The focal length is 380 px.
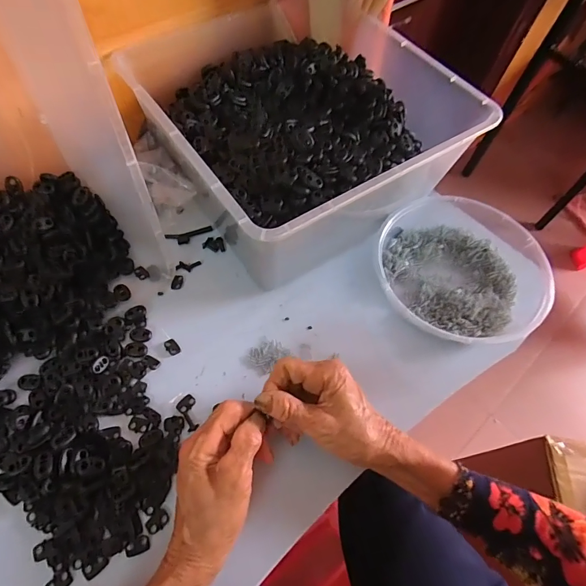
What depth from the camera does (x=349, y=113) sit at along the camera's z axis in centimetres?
46.5

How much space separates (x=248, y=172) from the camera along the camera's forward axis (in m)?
0.373

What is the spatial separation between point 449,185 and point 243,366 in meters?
1.547

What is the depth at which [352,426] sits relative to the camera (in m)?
0.303

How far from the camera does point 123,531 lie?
303mm

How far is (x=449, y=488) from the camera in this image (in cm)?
31.1

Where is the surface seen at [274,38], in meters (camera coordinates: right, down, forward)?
(-0.025, -0.335, 0.510)

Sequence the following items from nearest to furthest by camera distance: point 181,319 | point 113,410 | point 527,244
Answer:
point 113,410 < point 181,319 < point 527,244

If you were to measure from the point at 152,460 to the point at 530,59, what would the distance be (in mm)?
1555

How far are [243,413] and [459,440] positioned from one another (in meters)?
1.075

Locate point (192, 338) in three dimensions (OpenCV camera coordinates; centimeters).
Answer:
(-10.7, 4.8, 40.3)

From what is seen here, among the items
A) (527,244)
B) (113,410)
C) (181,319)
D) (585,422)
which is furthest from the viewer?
(585,422)

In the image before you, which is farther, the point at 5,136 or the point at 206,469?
the point at 5,136

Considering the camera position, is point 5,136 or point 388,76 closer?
point 5,136

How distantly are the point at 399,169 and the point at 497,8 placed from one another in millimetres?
1181

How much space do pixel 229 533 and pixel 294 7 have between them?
0.578 metres

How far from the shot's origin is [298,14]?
50.2cm

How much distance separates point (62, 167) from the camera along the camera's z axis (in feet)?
1.357

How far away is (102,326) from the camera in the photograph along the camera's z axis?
381mm

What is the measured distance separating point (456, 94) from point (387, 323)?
0.257m

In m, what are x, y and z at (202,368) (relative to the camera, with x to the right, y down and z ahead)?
(-0.092, 0.077, 0.388)

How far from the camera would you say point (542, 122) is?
4.955 feet

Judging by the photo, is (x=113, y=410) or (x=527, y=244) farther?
(x=527, y=244)
